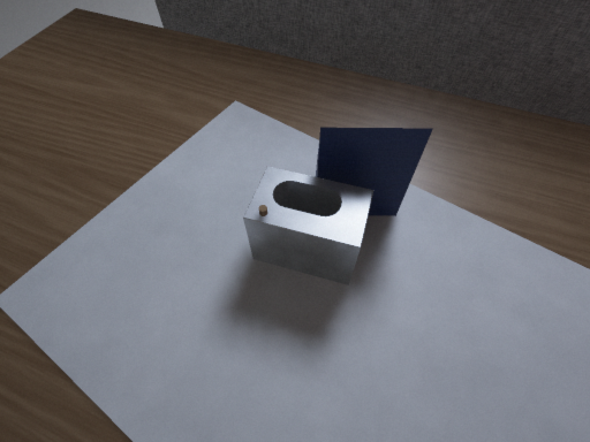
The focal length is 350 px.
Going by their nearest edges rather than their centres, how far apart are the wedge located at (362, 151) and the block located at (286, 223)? 0.4 in
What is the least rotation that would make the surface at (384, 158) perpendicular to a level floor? 0°
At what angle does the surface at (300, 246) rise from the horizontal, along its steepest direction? 90°
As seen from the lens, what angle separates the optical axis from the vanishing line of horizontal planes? 57°
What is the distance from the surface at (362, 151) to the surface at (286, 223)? 3.4 in
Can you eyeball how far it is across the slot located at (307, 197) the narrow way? 1.1 in
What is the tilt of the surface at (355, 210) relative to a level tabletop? 0°
